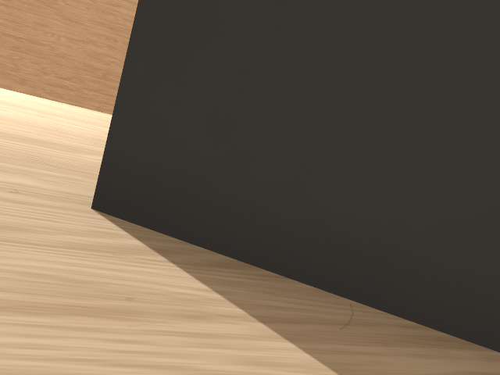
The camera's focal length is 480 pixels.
Depth estimate for point [285, 247], please. Answer in a sentence.
The camera is 20.6 cm from point [285, 247].
Please determine whether point [343, 66] is closer to the camera than point [149, 365]. (yes/no)
no
Can you see whether point [362, 352] or point [73, 341] is farther from the camera? Tell me briefly.
Probably point [362, 352].
Length of the straight line joining point [273, 183] and point [302, 273]? Tell me briefly.
4.1 cm
Report the depth value at point [273, 183]. Tell me briefly.
About 20.4 cm from the camera.
